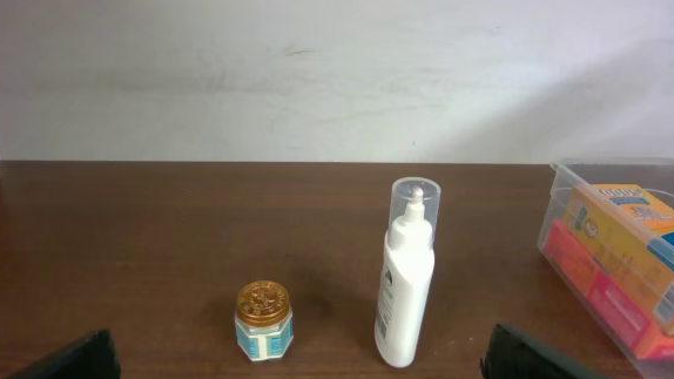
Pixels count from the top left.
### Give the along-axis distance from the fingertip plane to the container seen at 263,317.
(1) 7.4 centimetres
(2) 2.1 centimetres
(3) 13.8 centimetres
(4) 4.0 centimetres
3

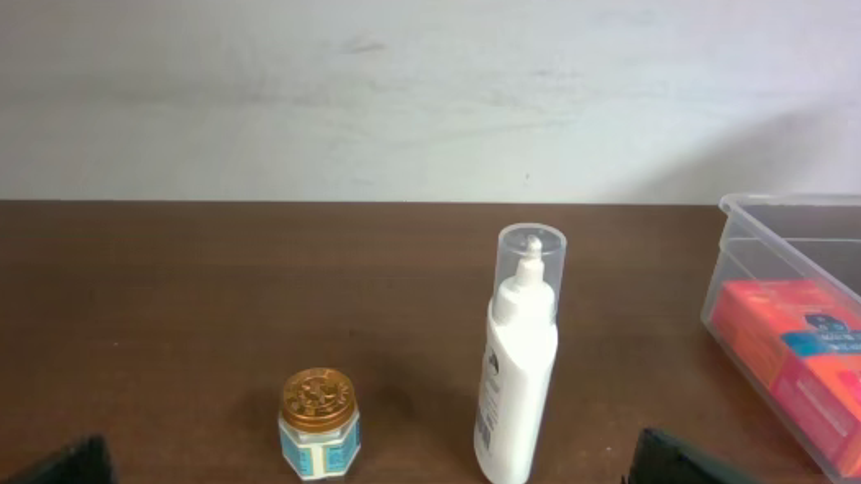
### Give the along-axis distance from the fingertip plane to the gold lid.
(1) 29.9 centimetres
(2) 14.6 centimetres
2

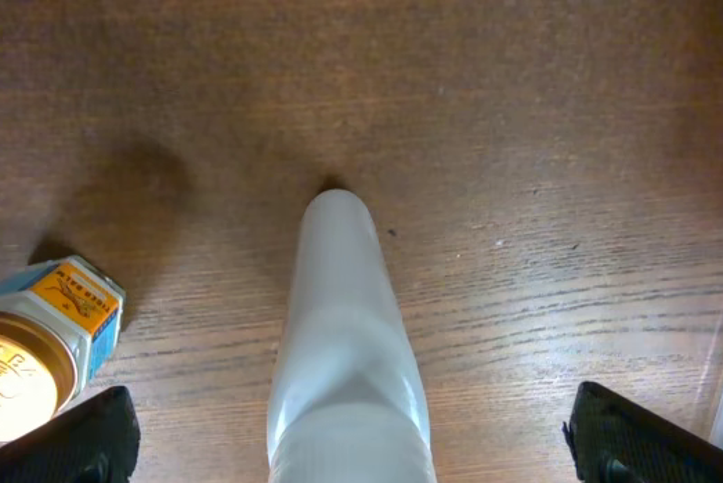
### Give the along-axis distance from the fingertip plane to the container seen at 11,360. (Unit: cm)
2.7 centimetres

